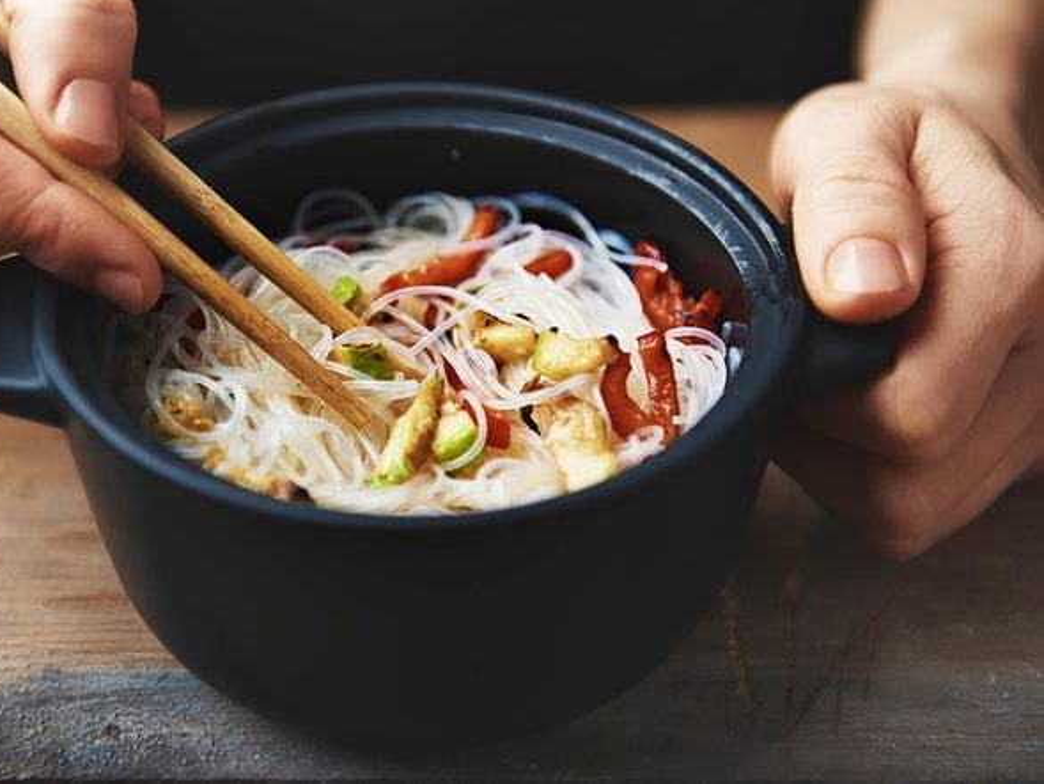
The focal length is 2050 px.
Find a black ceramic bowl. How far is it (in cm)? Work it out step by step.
Location: (420, 575)
Endpoints: (87, 490), (881, 362)
Span in pixels = √((881 − 87)² + (490 − 362)²) = 804 px
Physical span ≈ 14.9 cm
Depth = focal length × physical span / span in pixels = 2050 × 14.9 / 804 = 38.0 cm
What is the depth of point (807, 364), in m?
0.389
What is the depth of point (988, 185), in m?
0.426
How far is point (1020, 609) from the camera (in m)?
0.440
